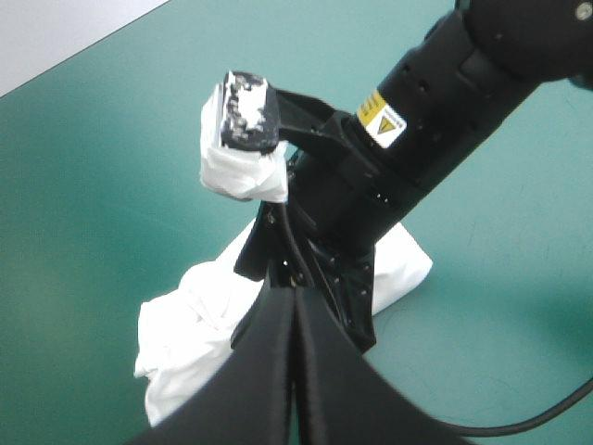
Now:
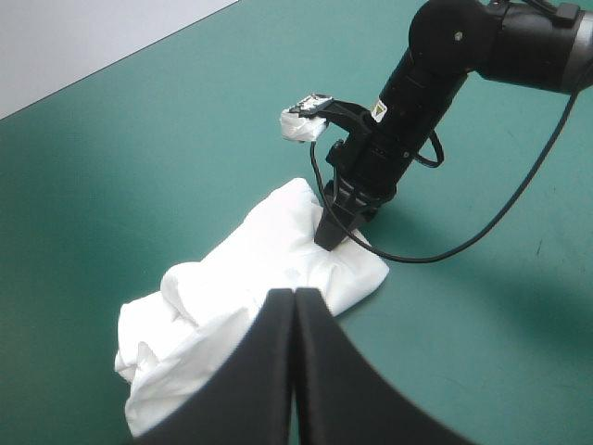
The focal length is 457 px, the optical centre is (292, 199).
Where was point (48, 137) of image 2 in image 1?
[56, 114]
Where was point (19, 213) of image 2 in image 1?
[30, 199]
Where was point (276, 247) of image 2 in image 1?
hidden
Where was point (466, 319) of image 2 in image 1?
[518, 321]
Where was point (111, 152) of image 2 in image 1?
[124, 131]
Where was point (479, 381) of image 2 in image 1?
[532, 390]
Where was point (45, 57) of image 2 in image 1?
[49, 23]
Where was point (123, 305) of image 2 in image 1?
[143, 303]
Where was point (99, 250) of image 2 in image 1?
[116, 240]
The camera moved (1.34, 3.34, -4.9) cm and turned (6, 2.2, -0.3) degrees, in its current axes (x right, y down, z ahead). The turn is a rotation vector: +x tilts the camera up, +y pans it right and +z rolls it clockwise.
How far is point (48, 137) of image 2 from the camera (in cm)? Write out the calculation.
Same point in image 1: (56, 114)
Lens distortion: small
Without the rotation = (56, 114) rotated by (-6, -2.2, 0.3) degrees = (37, 160)
Shift in y = 160 - 137 = 23 px
Pixels from centre = 160 - 199 = -39 px
Depth = (focal length · move down - pixels from centre · move ahead) / shift = (457 · 3.34 - (-39) · (-4.9)) / 23 = (1526.38 - 191.1) / 23 = 1335.28 / 23 = 58.1 cm
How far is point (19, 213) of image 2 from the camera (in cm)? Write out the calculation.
Same point in image 1: (30, 199)
Lens distortion: small
Without the rotation = (30, 199) rotated by (-6, -2.2, 0.3) degrees = (5, 246)
Shift in y = 246 - 213 = 33 px
Pixels from centre = 246 - 199 = 47 px
Depth = (focal length · move down - pixels from centre · move ahead) / shift = (457 · 3.34 - 47 · (-4.9)) / 33 = (1526.38 - (-230.3)) / 33 = 1756.68 / 33 = 53.2 cm
